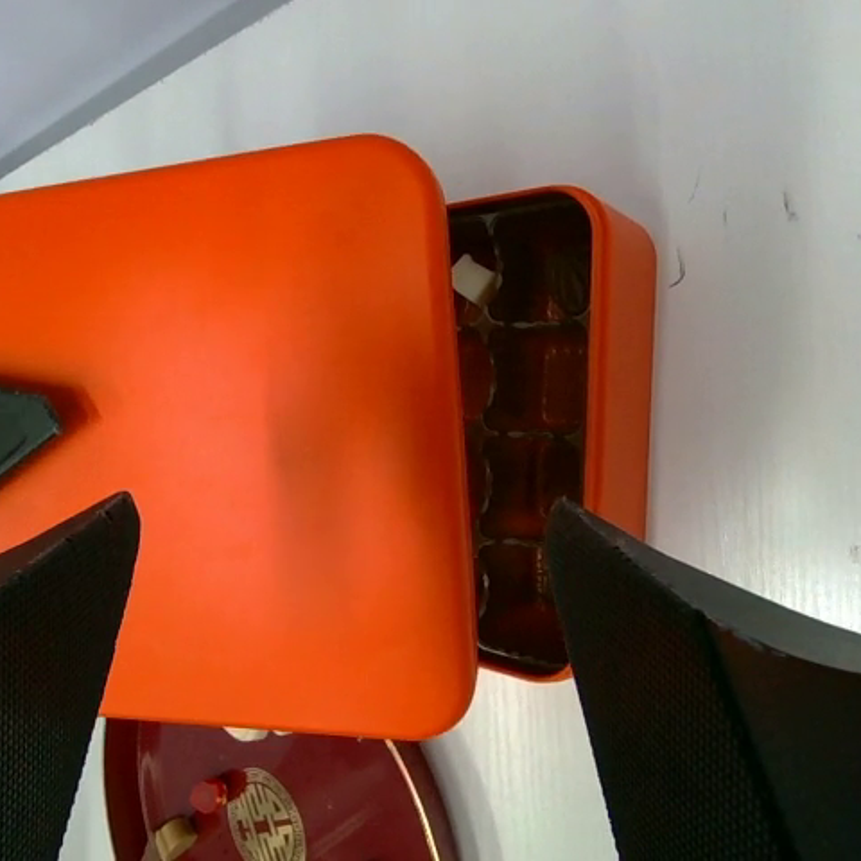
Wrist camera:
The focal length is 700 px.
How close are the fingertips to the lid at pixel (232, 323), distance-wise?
That's about 7.9 centimeters.
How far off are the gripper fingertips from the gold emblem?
It's 36.4 centimeters.
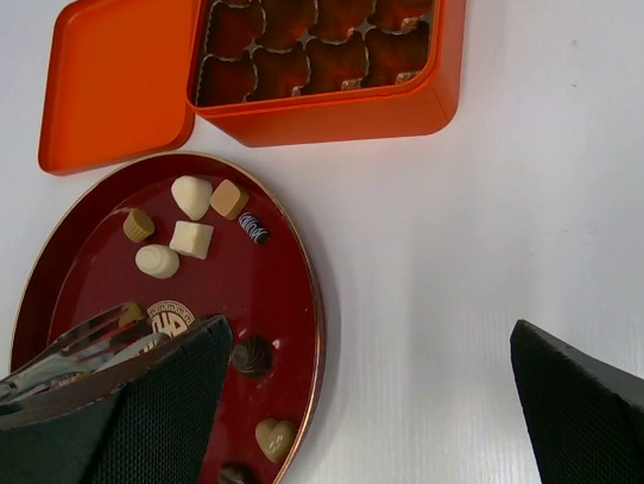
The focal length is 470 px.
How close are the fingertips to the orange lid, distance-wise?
That's about 41.9 centimeters.
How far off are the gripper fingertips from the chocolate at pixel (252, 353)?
It's 19.2 centimeters.
